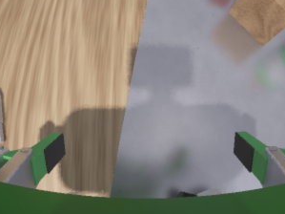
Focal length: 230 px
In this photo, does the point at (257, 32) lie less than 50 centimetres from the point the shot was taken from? Yes
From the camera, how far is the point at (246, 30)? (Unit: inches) 8.5 inches
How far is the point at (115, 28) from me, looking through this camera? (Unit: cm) 19.7 centimetres
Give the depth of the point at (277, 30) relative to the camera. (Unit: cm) 18.6 centimetres
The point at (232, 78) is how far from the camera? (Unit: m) 0.201 metres
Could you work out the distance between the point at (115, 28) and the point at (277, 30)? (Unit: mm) 152 millimetres
